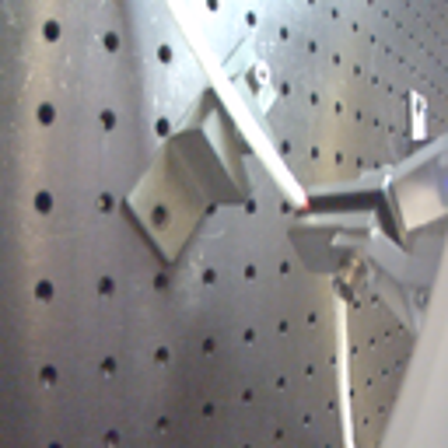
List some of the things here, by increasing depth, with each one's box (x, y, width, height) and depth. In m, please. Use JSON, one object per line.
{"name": "metal bracket", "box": [126, 42, 150, 220], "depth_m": 0.148}
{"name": "metal bracket", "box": [406, 91, 24, 59], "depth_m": 0.290}

